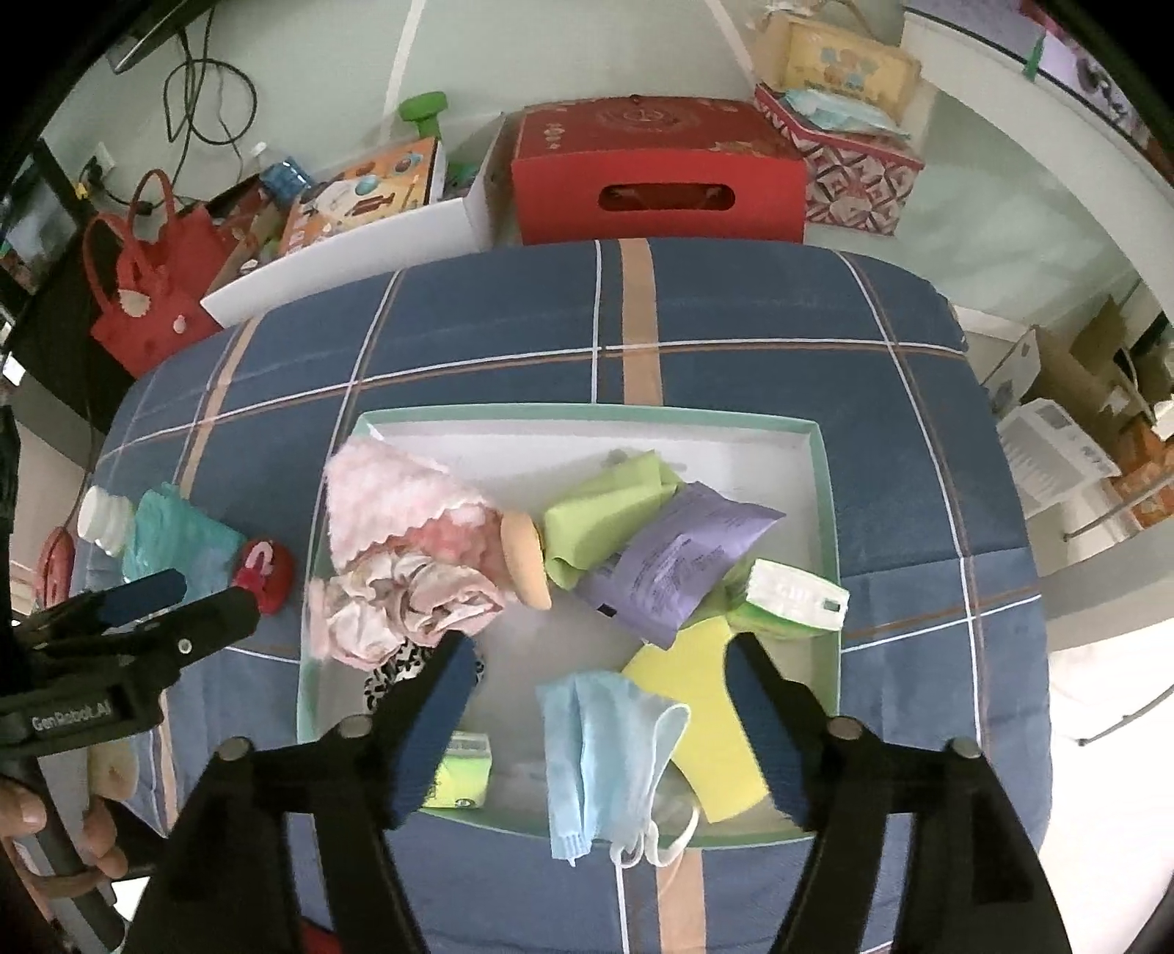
The breadth of the purple foil pouch is about 1.7 in.
The purple foil pouch and the shallow green-rimmed box differ in depth, and the closer of them is the purple foil pouch.
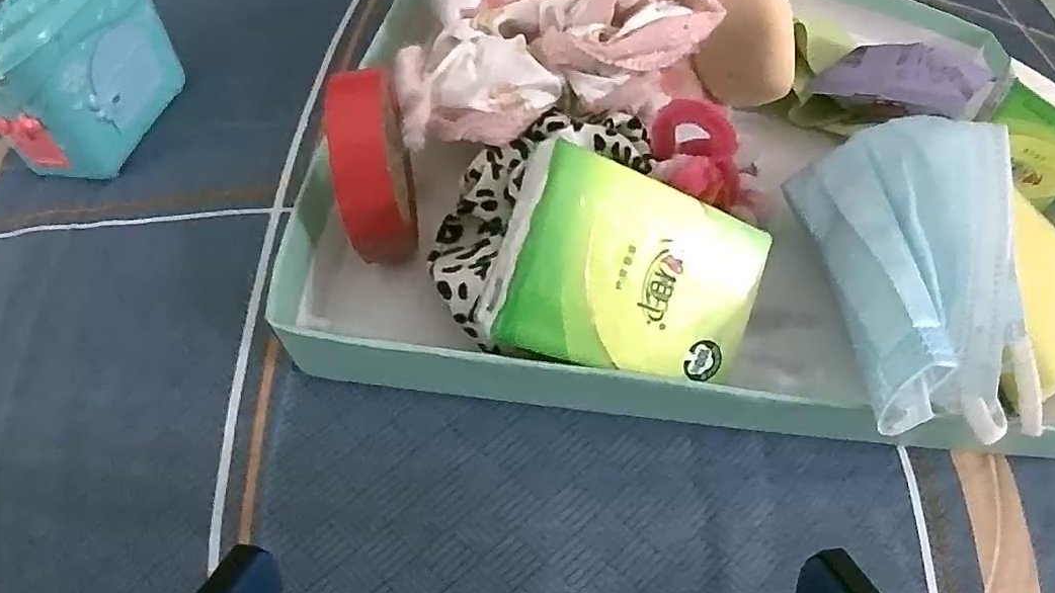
The breadth of the green tissue pack seen at (615, 269) is about 1.8 in.
The red tape roll and the pink fluffy cloth seen at (553, 8) differ in depth, and the closer of them is the red tape roll.
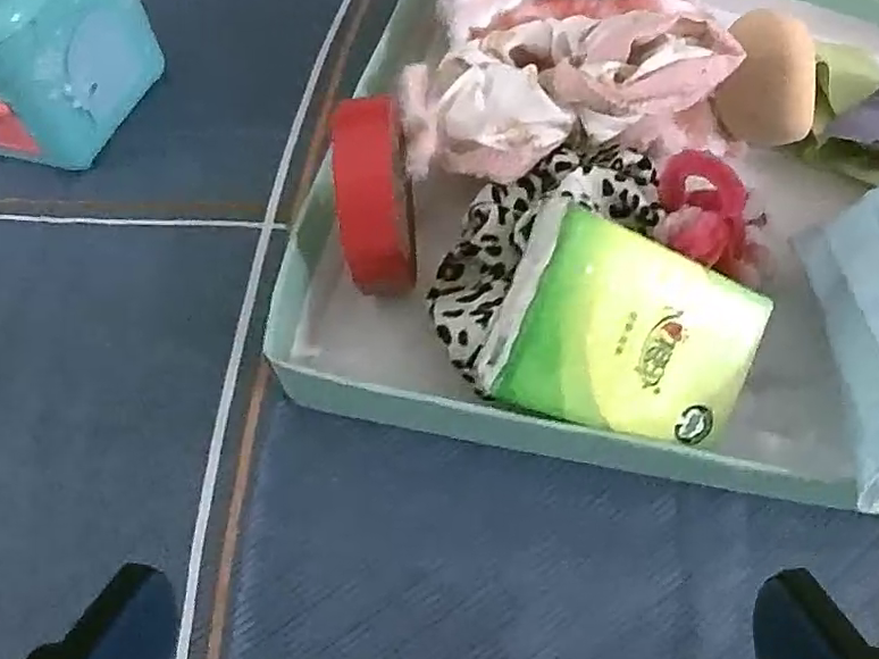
The pink fluffy cloth seen at (619, 49) and the green tissue pack seen at (613, 331) differ in depth, and the closer of them is the green tissue pack.
